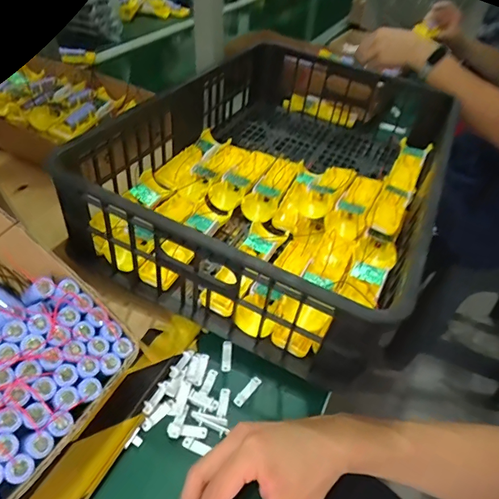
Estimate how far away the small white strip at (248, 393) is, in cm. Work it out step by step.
Edges: (259, 378), (235, 405)
Actual span ≈ 3.8 cm
Span in the image = √((259 - 235)² + (405 - 378)²) = 36 px
Focal length ≈ 400 px
Distance = focal length × actual span / span in the image = 400 × 3.8 / 36 = 42.2 cm
